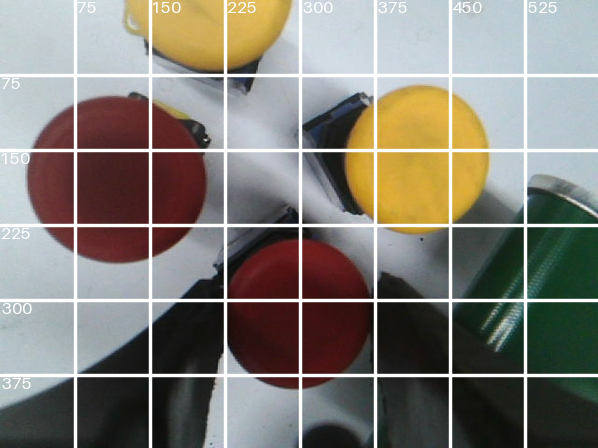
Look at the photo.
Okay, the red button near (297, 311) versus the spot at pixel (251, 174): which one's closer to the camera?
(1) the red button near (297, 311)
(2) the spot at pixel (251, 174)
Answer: 1
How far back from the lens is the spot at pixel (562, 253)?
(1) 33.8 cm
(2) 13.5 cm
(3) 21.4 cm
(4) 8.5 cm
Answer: 2
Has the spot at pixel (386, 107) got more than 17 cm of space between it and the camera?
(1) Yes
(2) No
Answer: 2
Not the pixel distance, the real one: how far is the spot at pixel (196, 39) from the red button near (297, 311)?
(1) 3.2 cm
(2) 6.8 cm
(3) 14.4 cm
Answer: 2
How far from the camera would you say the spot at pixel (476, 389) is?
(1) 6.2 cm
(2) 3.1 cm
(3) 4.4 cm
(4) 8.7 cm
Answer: 1
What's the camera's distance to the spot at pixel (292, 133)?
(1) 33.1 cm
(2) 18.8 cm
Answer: 2
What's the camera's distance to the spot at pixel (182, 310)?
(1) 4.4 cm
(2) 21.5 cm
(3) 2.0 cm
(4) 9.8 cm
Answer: 4
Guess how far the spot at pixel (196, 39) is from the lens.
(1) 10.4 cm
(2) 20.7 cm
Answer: 1
